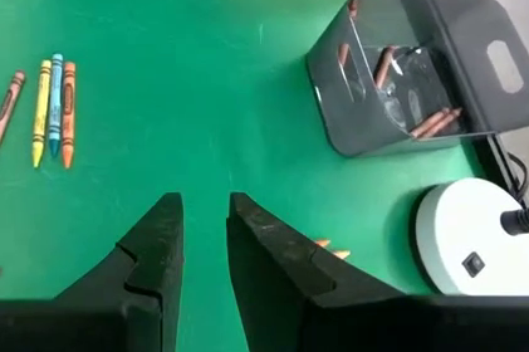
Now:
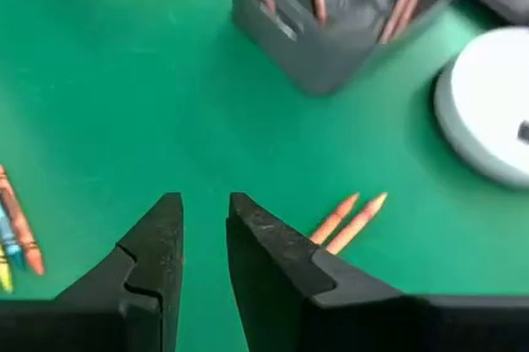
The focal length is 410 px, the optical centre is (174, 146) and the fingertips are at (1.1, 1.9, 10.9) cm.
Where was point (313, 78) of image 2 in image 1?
[346, 136]
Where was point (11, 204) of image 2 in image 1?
[70, 100]
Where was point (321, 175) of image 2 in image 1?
[310, 214]
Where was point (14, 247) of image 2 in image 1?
[56, 134]
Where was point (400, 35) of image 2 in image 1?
[421, 143]
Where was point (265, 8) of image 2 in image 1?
[340, 62]
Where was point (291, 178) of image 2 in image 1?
[287, 204]
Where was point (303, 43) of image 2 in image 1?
[356, 106]
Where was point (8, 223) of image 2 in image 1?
[59, 113]
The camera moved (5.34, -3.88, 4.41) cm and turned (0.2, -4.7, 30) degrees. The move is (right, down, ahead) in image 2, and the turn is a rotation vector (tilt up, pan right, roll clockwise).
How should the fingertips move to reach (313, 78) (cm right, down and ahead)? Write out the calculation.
Match in image 1: (346, 136)
Lens distortion: small
Corrected for the turn = (346, 136) rotated by (-0.2, 4.7, -30) degrees = (356, 40)
Shift in x = 356 − 313 = 43 px
Pixels from centre = 356 − 174 = 182 px
Depth = (focal length × move right − pixels from centre × move ahead) ÷ shift = (410 × 5.34 − 182 × 4.41) ÷ 43 = (2189.4 − 802.62) ÷ 43 = 1386.78 ÷ 43 = 32.3 cm
Right of the camera = (x − centre x) × depth ÷ focal length = (313 − 174) × 32.3 ÷ 410 = 11.0 cm
Down from the camera = (y − centre y) × depth ÷ focal length = (78 − 146) × 32.3 ÷ 410 = -5.4 cm
Offset = (right, down, depth) − fingertips = (11.0, -5.4, 32.3) − (1.1, 1.9, 10.9) = (9.9, -7.3, 21.4) cm
Would the fingertips close on that exact spot? no
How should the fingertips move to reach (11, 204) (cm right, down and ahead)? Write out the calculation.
Match in image 1: (70, 100)
Lens distortion: small
Corrected for the turn = (70, 100) rotated by (-0.2, 4.7, -30) degrees = (95, 151)
Shift in x = 95 − 11 = 84 px
Pixels from centre = 95 − 174 = -79 px
Depth = (focal length × move right − pixels from centre × move ahead) ÷ shift = (410 × 5.34 − (-79) × 4.41) ÷ 84 = (2189.4 − (-348.39)) ÷ 84 = 2537.79 ÷ 84 = 30.2 cm
Right of the camera = (x − centre x) × depth ÷ focal length = (11 − 174) × 30.2 ÷ 410 = -12.0 cm
Down from the camera = (y − centre y) × depth ÷ focal length = (204 − 146) × 30.2 ÷ 410 = 4.3 cm
Offset = (right, down, depth) − fingertips = (-12.0, 4.3, 30.2) − (1.1, 1.9, 10.9) = (-13.1, 2.4, 19.3) cm
Would the fingertips close on that exact spot? no
